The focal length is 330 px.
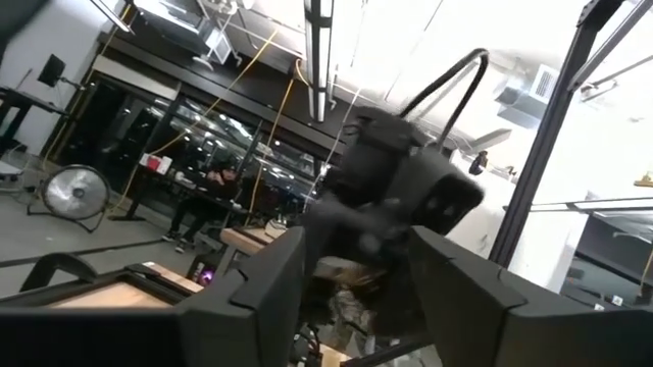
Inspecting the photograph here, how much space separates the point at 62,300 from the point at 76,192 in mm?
3625

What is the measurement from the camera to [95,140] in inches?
191.67

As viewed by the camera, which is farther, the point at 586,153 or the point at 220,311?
the point at 586,153

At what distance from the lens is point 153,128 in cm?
493.7

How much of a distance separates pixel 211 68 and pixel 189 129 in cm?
101.6

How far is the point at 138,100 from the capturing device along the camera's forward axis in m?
4.970

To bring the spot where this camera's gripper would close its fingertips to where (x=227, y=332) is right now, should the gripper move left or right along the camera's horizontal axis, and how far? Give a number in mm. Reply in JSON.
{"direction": "left", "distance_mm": 25}

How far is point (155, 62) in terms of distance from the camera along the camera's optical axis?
16.440 ft

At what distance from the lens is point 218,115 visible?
16.515 feet

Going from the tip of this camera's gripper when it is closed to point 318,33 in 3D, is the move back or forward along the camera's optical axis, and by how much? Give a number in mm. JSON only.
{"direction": "forward", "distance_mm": 2367}

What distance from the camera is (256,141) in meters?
4.988

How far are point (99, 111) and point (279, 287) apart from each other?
6058 mm

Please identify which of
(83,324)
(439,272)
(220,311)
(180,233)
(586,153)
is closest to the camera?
(83,324)

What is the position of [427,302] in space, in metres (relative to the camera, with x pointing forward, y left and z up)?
(0.090, -0.027, -0.032)

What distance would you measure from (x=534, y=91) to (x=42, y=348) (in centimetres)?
355.0

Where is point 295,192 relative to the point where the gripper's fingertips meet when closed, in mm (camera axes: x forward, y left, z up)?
(4804, 505, -62)

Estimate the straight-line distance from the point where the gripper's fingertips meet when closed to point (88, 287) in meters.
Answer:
0.783

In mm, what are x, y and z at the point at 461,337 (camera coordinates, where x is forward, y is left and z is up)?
(72, -29, -33)

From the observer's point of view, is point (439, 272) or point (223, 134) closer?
point (439, 272)

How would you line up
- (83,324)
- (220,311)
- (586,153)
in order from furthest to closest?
(586,153) → (220,311) → (83,324)

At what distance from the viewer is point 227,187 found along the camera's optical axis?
488.0cm

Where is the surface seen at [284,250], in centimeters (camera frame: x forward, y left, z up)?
(8.5, 1.1, -1.6)

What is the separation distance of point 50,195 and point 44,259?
3.629 metres

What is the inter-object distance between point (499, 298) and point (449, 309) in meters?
0.019

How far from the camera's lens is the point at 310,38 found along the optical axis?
2.584m

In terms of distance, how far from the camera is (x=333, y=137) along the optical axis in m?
5.026
